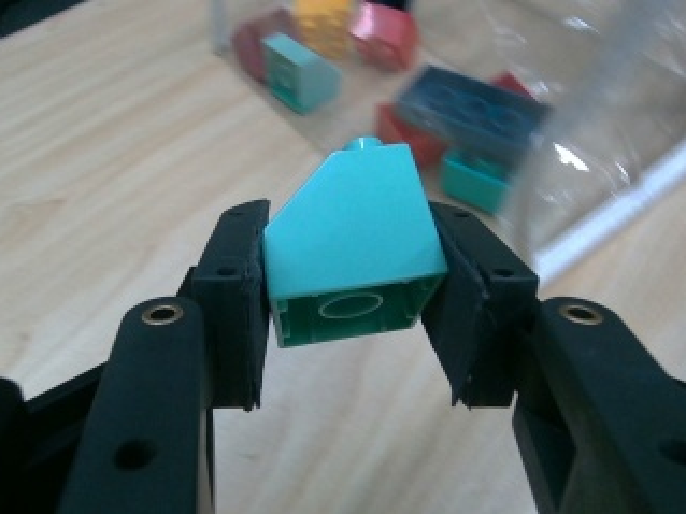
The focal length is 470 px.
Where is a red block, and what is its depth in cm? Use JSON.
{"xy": [383, 26], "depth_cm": 25.8}
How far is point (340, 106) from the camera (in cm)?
26.7
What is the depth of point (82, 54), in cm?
31.8
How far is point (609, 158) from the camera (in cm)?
23.3
